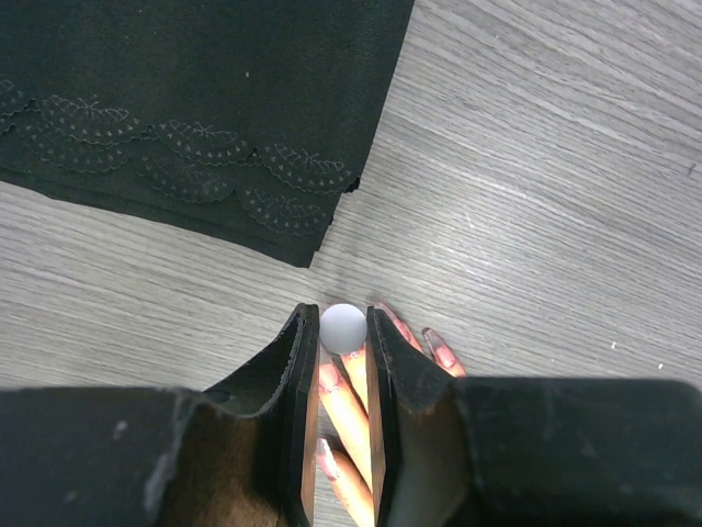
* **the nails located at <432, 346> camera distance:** 20.3 centimetres.
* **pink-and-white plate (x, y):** Not visible.
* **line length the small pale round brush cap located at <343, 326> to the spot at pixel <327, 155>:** 6.0 centimetres.
